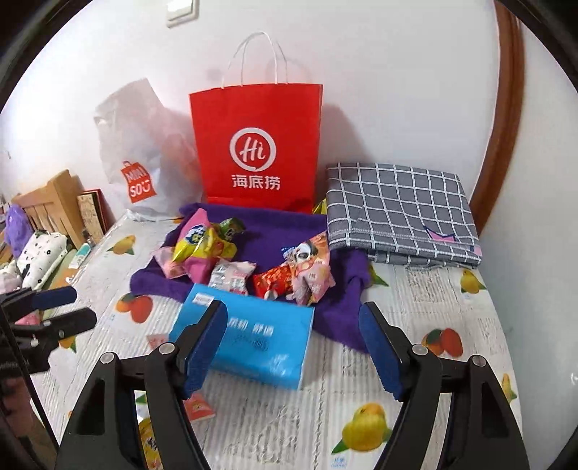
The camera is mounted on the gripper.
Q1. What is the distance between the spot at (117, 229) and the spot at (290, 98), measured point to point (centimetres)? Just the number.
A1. 50.0

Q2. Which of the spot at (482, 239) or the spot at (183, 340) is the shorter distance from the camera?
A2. spot at (183, 340)

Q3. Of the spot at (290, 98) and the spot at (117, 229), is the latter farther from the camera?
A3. yes

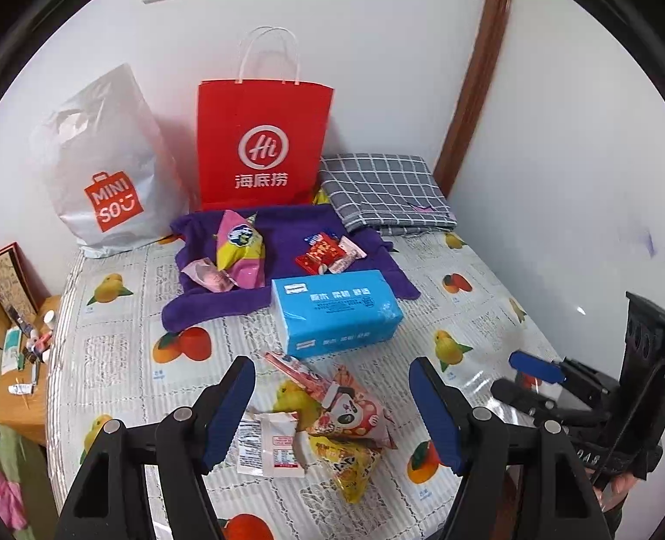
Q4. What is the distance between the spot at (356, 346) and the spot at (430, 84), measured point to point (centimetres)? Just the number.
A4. 69.2

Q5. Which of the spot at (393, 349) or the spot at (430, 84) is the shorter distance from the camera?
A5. spot at (393, 349)

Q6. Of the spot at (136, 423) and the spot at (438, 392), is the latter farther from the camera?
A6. no

